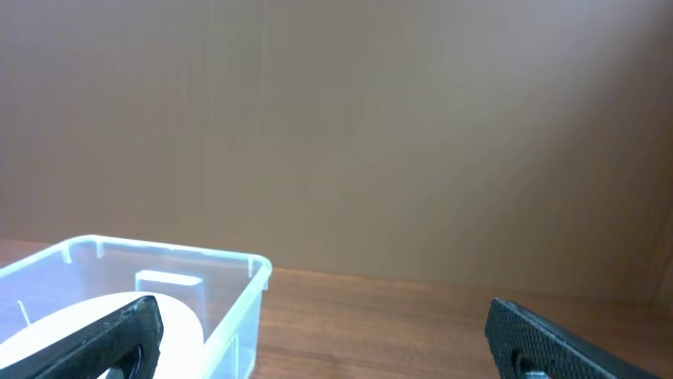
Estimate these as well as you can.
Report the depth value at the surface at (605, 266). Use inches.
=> Estimated at 24.1 in.
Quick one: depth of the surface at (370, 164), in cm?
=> It's about 60.2 cm away.
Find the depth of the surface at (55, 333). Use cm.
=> 34.8 cm.
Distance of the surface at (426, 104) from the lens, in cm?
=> I'd say 56.3 cm.
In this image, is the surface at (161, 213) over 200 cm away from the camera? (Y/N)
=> N.
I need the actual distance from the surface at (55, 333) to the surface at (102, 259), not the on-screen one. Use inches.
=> My estimate is 4.4 in.
